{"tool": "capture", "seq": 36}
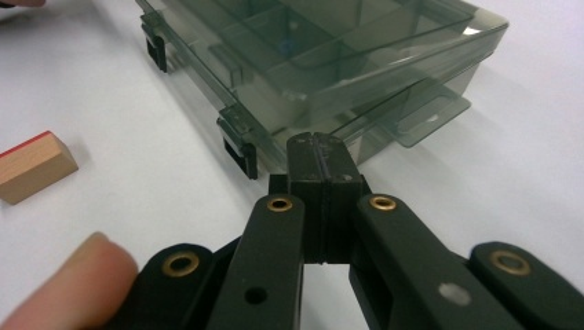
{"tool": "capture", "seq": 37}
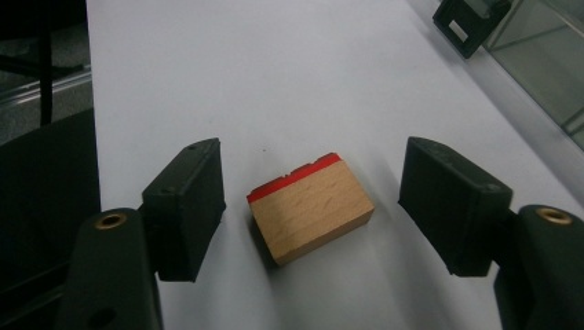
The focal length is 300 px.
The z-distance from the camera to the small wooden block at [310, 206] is 94 mm.
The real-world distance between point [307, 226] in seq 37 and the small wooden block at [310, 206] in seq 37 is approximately 6 mm.
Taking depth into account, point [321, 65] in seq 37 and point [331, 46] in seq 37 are 13 mm apart.
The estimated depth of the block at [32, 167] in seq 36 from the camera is 149 mm.
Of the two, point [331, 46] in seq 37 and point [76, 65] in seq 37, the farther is point [76, 65] in seq 37.
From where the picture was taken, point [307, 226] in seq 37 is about 91 mm away.
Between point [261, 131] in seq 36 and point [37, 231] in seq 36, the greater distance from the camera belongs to point [37, 231] in seq 36.
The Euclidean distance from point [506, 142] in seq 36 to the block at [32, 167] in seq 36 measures 247 mm.
